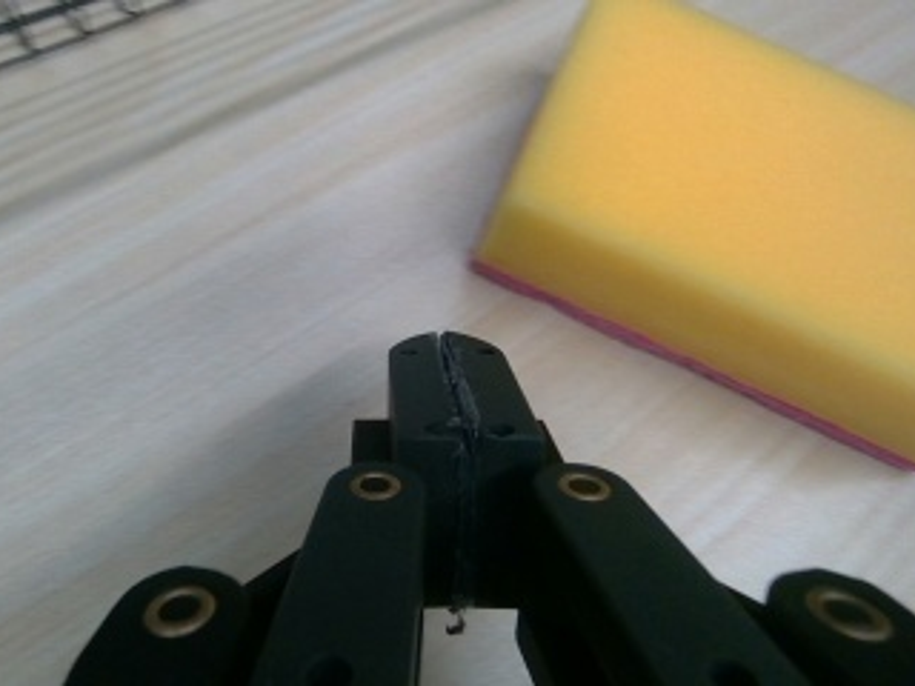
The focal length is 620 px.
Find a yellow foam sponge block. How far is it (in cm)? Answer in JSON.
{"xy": [744, 207], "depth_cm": 12.2}
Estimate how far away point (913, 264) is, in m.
0.12
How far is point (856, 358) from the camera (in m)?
0.12
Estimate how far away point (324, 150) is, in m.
0.15
